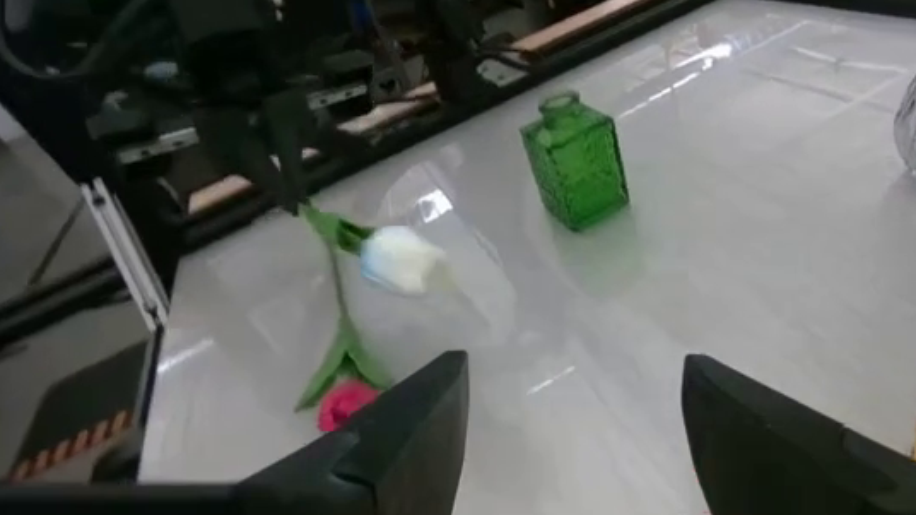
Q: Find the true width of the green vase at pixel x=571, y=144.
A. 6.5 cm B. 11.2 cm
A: A
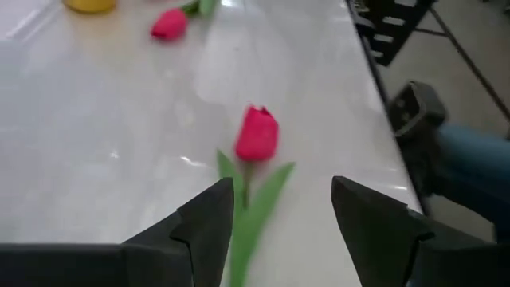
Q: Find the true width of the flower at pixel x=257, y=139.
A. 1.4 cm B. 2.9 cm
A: B
